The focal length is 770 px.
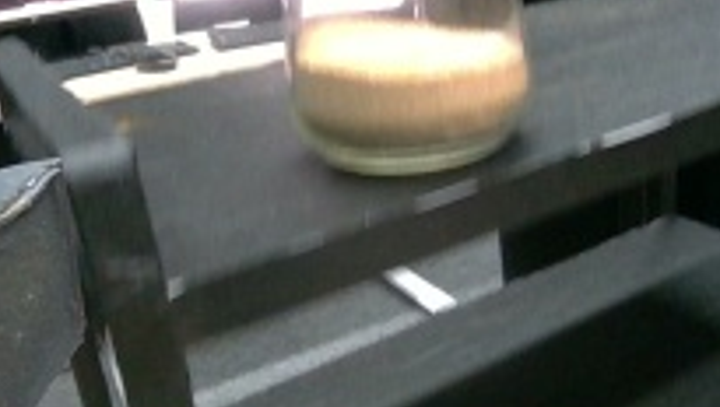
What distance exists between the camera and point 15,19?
174.8 cm

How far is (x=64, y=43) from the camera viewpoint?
6.265 ft

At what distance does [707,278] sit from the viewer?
0.452 meters

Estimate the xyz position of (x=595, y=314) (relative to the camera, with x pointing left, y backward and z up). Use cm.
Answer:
(-13.3, -43.6, -6.2)

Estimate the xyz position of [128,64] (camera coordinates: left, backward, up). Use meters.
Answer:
(0.492, -1.608, 0.296)

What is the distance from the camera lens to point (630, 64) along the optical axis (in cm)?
27.4

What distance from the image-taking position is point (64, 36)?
1.907 m

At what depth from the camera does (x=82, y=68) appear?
1600 millimetres

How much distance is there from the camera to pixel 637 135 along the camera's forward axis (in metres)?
0.210

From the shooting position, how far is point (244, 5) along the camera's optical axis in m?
2.170

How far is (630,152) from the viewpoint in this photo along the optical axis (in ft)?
0.689

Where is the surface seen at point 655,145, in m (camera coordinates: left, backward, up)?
(-0.084, -0.214, 0.017)
